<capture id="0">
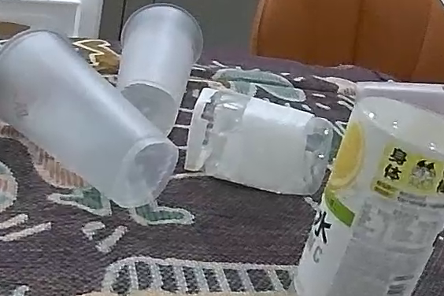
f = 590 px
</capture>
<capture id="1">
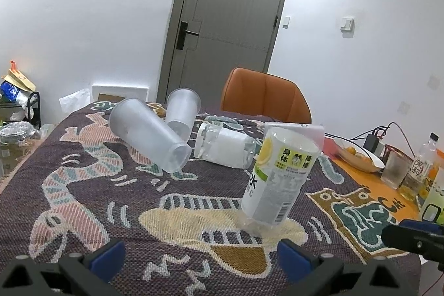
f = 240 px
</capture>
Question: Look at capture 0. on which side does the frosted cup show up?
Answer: left

